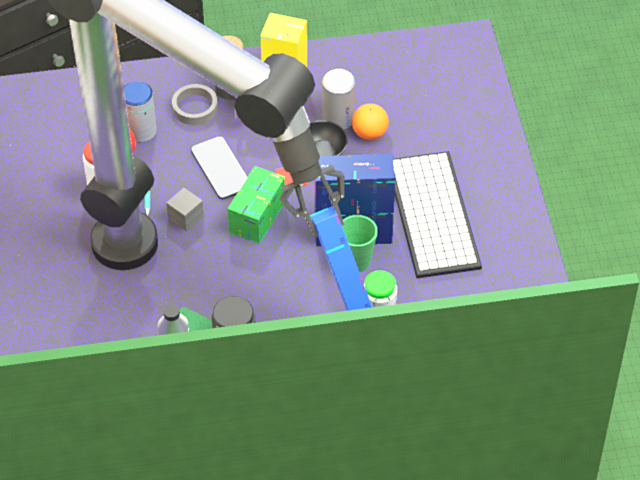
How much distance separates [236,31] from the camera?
5331 mm

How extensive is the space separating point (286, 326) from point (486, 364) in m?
0.398

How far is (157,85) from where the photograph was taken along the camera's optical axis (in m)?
4.014

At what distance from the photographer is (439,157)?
12.685 ft

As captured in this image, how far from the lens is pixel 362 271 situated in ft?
12.166

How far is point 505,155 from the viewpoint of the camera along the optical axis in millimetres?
3892

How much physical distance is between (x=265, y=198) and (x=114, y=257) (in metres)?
0.316

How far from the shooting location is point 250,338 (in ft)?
10.370

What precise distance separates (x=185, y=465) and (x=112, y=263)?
18.54 inches

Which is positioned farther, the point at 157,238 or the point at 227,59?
the point at 157,238

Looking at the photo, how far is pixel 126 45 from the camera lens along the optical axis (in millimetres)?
4723

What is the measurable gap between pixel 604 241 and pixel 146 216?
154.8cm

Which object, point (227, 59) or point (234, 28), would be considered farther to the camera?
point (234, 28)

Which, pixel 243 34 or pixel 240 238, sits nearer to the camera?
pixel 240 238

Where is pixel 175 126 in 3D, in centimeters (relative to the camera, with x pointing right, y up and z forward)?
(-30.0, 23.6, 394.3)

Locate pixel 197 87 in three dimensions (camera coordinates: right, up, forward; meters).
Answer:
(-0.257, 0.319, 3.978)

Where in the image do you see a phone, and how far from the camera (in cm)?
[220,167], 386.3 cm

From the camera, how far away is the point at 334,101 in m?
3.861
